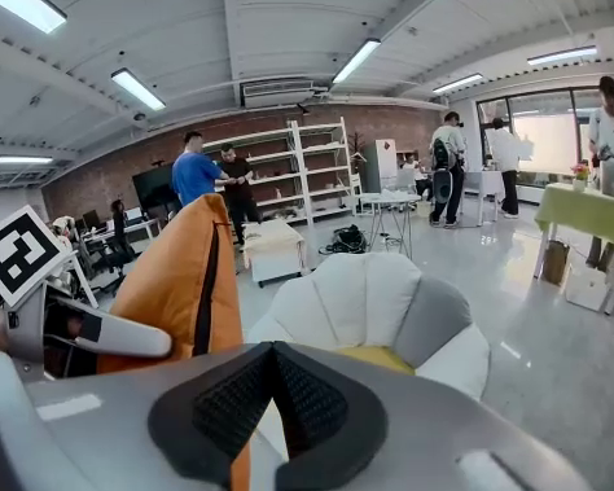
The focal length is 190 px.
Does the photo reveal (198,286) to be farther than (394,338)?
No

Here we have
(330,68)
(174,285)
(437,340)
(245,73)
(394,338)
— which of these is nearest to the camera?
(174,285)

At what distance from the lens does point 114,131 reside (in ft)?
8.65

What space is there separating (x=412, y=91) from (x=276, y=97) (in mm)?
3306

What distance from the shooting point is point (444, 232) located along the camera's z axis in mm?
2559

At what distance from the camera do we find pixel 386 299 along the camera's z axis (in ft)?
2.43

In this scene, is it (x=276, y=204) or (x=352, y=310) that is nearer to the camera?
(x=352, y=310)

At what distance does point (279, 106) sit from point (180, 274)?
4504mm

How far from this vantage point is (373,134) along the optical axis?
4.37m

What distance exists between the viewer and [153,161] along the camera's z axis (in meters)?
3.21

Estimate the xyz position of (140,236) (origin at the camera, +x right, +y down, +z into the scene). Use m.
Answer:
(-3.610, -0.214, 3.378)

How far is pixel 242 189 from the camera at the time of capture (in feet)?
8.46

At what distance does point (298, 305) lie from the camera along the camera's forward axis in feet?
2.59

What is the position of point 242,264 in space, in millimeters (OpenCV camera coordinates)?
(-790, 242, 2324)

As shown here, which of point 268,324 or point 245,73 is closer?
point 268,324

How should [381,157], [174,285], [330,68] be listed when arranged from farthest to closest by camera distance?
[381,157], [330,68], [174,285]

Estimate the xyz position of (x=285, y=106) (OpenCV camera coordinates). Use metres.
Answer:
(-0.374, -2.914, 3.613)

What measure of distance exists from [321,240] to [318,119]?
292.2cm

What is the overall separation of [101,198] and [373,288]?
5.56 meters

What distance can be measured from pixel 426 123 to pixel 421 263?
504.6 centimetres

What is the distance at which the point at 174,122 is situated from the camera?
3.11 meters

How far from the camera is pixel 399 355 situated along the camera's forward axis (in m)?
0.70

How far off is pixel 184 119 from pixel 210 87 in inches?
52.00
